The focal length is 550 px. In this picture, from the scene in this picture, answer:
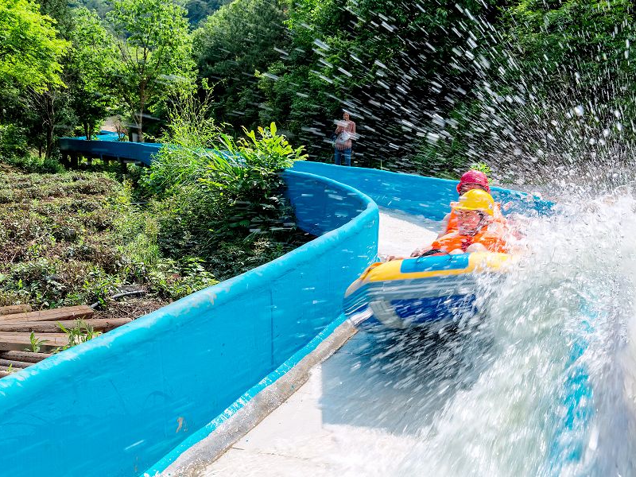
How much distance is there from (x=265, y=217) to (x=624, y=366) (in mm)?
7607

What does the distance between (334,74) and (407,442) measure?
21883 millimetres

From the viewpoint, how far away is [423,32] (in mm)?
19323

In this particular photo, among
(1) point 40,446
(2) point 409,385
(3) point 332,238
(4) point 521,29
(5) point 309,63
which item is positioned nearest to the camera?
(1) point 40,446

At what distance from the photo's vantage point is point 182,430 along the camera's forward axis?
3.12 metres

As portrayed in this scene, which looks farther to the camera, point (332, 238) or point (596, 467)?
point (332, 238)

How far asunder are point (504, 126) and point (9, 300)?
49.3 feet

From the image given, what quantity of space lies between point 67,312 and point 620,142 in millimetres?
13943

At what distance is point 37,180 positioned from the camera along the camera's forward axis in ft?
60.4

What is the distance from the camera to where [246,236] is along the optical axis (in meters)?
10.1

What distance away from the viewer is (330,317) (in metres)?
5.10

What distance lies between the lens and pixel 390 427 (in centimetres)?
330

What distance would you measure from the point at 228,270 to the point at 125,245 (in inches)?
91.4

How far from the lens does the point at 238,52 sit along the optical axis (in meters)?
39.5

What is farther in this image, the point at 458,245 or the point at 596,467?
the point at 458,245

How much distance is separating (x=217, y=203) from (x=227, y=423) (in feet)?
26.5

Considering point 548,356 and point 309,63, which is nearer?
point 548,356

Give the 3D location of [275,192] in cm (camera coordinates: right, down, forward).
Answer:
(-79, -85, 1029)

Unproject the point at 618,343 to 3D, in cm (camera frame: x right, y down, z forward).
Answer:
(179, 62, 328)

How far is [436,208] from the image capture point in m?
10.6

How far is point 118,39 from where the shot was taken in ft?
115

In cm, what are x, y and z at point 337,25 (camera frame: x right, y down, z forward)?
(82, -897, 2331)

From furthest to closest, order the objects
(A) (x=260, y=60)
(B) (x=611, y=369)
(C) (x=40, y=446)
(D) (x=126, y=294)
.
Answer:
1. (A) (x=260, y=60)
2. (D) (x=126, y=294)
3. (B) (x=611, y=369)
4. (C) (x=40, y=446)
